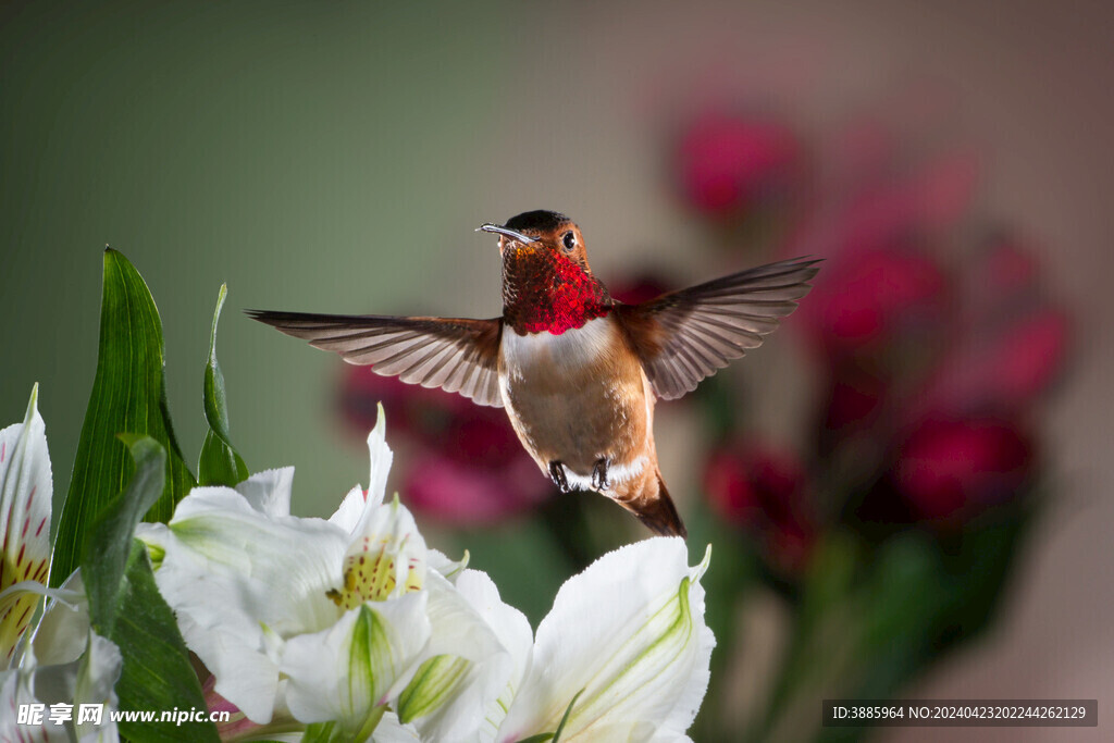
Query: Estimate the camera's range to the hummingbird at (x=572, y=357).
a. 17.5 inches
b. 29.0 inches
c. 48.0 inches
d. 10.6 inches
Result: d.
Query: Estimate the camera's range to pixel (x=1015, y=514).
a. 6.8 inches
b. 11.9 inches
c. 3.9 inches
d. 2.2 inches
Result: b.
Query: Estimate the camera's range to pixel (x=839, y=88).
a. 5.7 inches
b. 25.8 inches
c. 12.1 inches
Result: c.
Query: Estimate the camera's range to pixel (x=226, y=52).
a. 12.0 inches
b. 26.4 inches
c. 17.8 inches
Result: a.
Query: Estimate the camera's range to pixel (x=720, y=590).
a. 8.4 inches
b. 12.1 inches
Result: b.
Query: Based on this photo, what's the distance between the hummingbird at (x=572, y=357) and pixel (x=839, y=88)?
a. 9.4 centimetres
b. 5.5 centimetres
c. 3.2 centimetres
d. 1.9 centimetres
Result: a.
